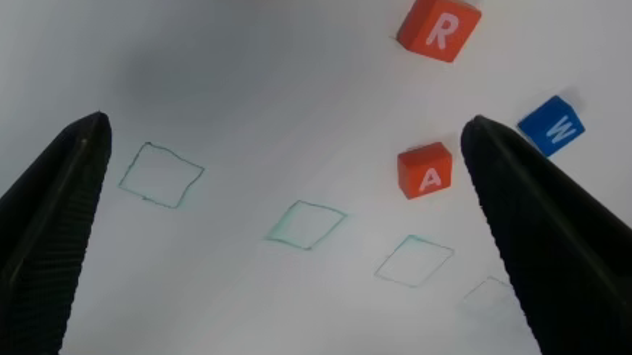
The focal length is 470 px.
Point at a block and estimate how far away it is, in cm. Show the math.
Location: (439, 22)
Endpoints: (408, 12), (465, 40)
Span in pixels = √((465 - 408)² + (40 - 12)²) = 64 px
Actual span ≈ 3.3 cm
Distance from the camera = focal length · actual span / span in pixels = 470 · 3.3 / 64 = 24.2 cm
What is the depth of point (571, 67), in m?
0.288
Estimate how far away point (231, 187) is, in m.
0.293
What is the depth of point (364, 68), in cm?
25.9
